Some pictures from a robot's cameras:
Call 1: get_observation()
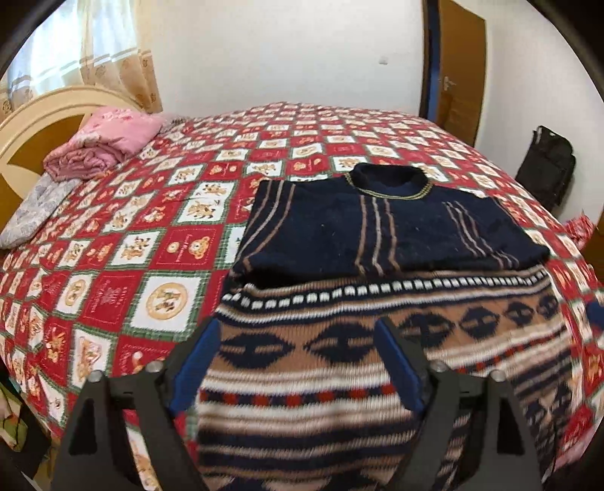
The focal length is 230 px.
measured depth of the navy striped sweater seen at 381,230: 262 mm.
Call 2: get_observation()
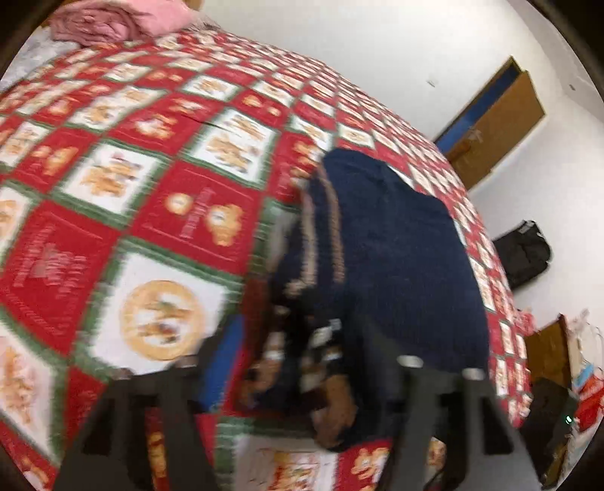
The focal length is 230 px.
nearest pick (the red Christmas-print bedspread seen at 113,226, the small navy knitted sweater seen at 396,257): The red Christmas-print bedspread.
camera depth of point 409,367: 72 mm.
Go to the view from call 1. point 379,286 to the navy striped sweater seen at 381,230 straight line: 78 mm.
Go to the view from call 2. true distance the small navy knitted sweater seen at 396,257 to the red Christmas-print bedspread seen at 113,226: 215 mm.
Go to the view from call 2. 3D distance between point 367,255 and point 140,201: 175 mm.
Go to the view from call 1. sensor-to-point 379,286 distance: 218 mm.
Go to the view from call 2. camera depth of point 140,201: 147 mm.
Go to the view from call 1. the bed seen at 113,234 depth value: 329 mm.
